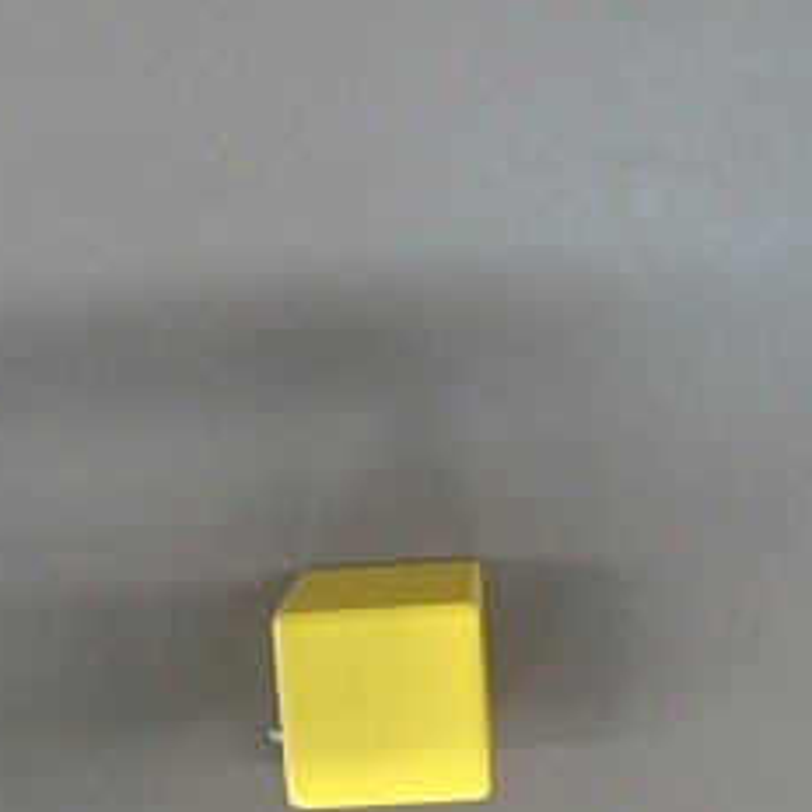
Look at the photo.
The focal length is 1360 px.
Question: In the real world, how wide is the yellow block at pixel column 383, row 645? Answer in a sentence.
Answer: From the image, the width of the yellow block at pixel column 383, row 645 is estimated at 4.9 centimetres.

